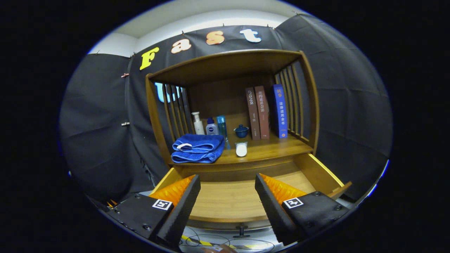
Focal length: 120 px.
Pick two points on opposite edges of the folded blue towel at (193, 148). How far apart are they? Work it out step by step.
Physical size ≈ 19.5 cm
Edges: (172, 148), (224, 148)
Size in pixels = 224 - 172 = 52 px
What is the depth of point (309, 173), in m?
0.30
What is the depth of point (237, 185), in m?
0.39
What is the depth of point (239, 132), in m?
0.56
